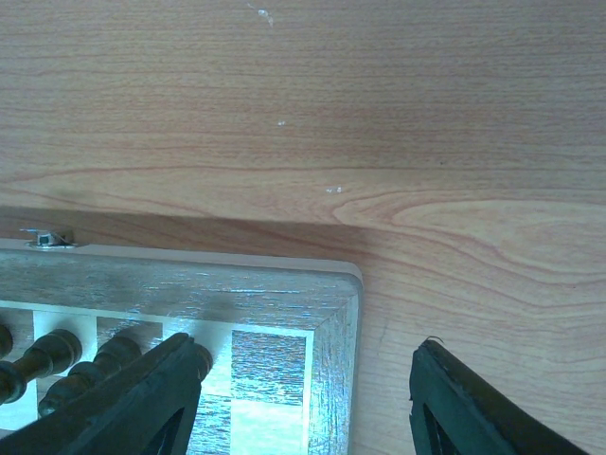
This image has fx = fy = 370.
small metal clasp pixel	(47,238)
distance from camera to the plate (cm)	Not found
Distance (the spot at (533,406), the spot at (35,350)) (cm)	22
